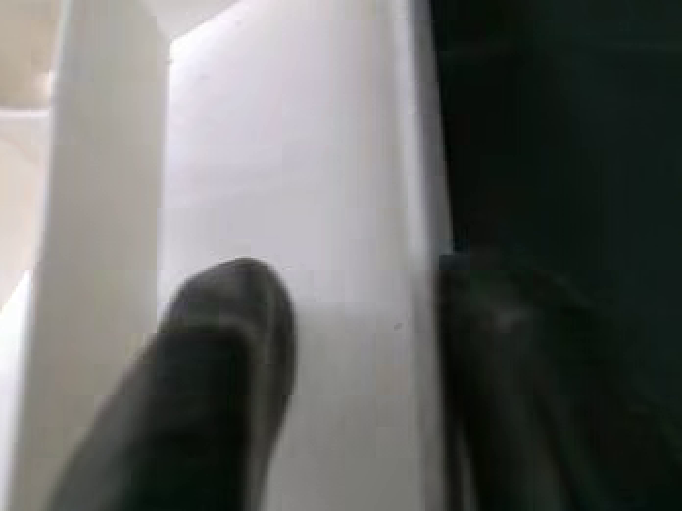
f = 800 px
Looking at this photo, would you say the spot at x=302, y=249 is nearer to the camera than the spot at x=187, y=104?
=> Yes
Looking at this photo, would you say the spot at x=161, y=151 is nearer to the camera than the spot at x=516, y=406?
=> No
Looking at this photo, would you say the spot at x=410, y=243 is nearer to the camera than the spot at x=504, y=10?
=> Yes
